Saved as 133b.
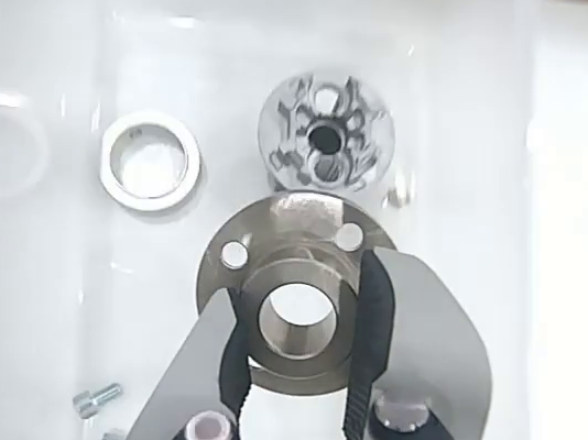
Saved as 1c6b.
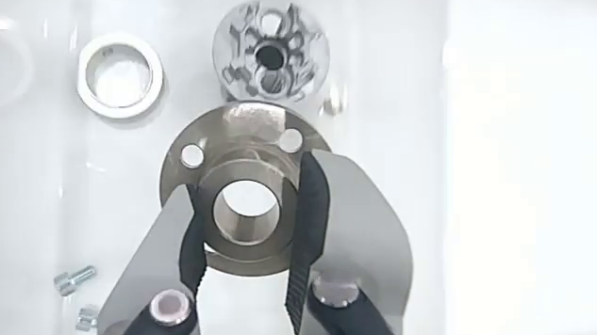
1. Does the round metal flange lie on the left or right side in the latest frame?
left
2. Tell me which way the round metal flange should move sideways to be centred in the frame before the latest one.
right
